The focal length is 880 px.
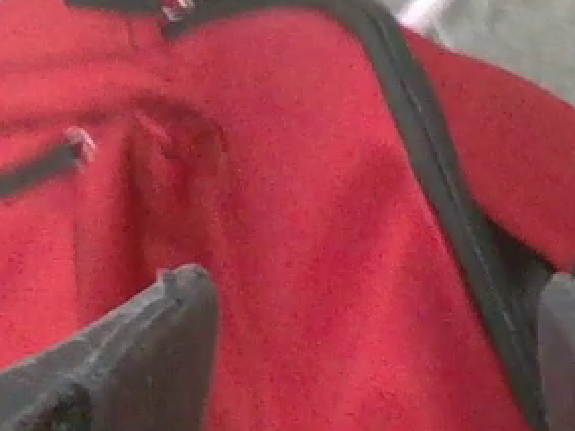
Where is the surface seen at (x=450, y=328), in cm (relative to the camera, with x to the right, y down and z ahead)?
(5.2, 3.6, 27.7)

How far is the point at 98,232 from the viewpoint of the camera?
1.049ft

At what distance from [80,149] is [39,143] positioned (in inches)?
0.86

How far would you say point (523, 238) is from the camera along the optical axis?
265mm

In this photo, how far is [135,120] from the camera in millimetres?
326

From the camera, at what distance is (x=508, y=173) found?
0.900 feet

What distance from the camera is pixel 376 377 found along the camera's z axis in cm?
29.4

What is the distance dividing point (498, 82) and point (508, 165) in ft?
0.119

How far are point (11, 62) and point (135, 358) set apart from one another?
26.6 centimetres

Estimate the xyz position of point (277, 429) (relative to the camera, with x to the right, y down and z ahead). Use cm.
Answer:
(-0.2, 7.7, 32.3)

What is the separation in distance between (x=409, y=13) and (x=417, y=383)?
154 millimetres

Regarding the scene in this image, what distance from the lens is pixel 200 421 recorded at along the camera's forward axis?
139 mm

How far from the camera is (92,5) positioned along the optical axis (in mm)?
340

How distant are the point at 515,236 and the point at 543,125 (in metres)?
0.046

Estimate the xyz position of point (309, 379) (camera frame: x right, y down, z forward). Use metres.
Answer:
(0.009, 0.057, 0.314)

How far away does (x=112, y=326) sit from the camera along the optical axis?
118mm

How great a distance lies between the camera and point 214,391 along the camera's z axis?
33.0 centimetres
